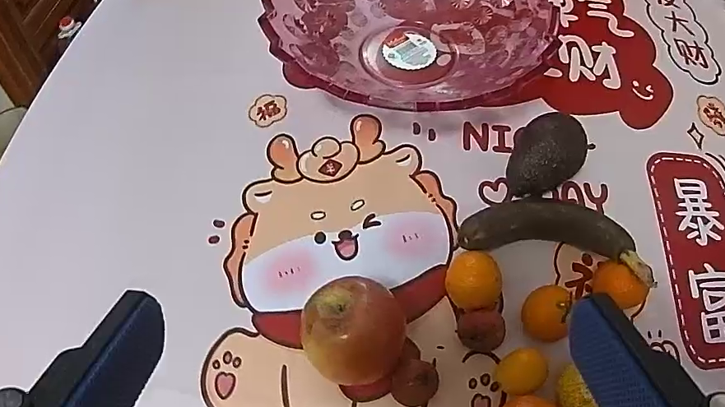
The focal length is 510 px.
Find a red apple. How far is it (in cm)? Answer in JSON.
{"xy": [352, 324], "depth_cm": 28.6}
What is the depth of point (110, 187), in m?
0.411
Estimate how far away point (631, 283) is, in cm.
30.9
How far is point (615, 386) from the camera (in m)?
0.085
